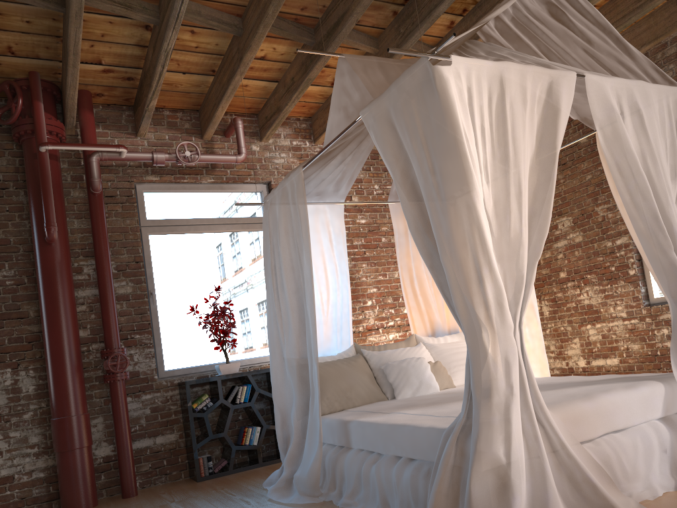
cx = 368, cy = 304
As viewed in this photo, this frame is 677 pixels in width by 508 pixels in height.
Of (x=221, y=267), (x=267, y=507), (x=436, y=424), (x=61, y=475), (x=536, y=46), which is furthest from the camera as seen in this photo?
(x=221, y=267)

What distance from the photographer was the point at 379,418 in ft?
11.2

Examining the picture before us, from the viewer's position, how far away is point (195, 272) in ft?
17.9

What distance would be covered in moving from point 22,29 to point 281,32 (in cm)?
178

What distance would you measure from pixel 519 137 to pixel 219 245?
3.67m

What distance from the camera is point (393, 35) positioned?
4.69m

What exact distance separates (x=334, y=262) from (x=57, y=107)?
2.79 m

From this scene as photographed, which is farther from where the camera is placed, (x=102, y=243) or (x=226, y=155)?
(x=226, y=155)

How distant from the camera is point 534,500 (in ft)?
7.72

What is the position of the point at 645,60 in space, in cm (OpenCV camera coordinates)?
(154, -136, 324)

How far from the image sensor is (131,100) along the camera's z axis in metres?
5.19

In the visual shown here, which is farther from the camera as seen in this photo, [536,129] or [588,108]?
[588,108]

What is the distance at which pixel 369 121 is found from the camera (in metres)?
2.95

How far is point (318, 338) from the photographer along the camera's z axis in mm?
4465

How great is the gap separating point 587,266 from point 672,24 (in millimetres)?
2335

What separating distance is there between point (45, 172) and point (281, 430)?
2669 millimetres

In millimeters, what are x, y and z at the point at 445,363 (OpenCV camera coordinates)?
(630, 472, 4672)

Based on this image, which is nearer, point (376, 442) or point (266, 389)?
point (376, 442)

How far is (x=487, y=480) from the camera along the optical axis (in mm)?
2324

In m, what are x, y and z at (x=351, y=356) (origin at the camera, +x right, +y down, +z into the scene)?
(-0.12, 0.40, 4.53)

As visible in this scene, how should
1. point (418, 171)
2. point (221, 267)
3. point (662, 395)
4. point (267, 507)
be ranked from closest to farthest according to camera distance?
point (418, 171), point (662, 395), point (267, 507), point (221, 267)

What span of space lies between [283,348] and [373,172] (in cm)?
299

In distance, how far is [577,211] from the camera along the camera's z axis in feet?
20.4
